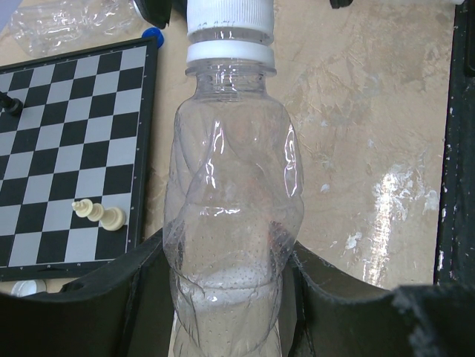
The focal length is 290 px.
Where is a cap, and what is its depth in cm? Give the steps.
Pixel: (206, 14)
Edges: (187, 19), (273, 19)
Span in pixels = 273 − 187 = 86 px
True span ≈ 2.8 cm
Distance from the camera = focal length × true span / span in pixels = 290 × 2.8 / 86 = 9.4 cm
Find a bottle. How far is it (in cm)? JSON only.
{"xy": [234, 204], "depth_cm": 8.7}
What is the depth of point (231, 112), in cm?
9.0
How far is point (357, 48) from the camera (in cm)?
35.3
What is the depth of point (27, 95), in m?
0.40
